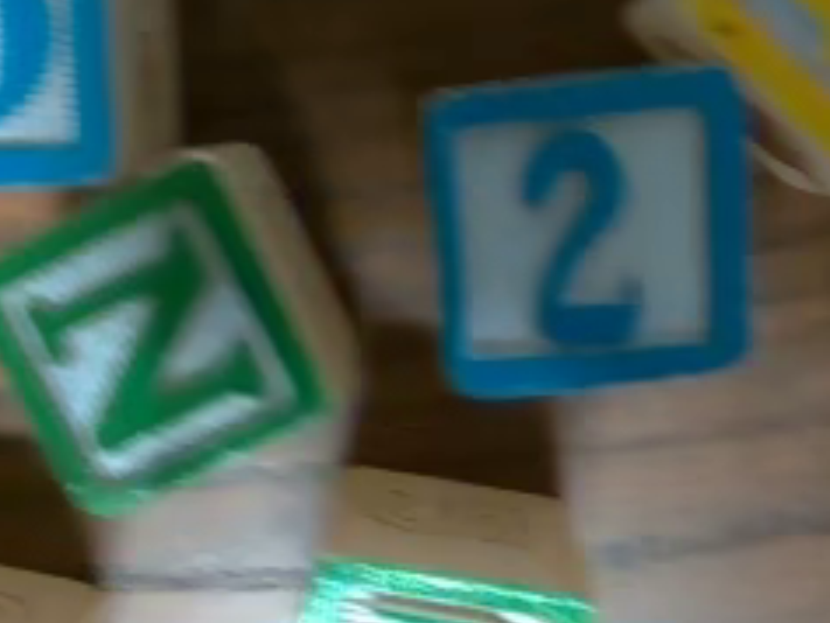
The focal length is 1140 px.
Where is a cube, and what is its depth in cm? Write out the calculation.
Position in the image: (590, 169)
Edge pixels: (438, 245), (748, 219)
Size in the image = √((748 - 438)² + (245 - 219)²) = 311 px
Actual size ≈ 2.9 cm
Depth = focal length × actual size / size in the image = 1140 × 2.9 / 311 = 10.6 cm
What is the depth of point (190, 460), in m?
0.12
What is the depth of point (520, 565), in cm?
12.3
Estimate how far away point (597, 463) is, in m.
0.14
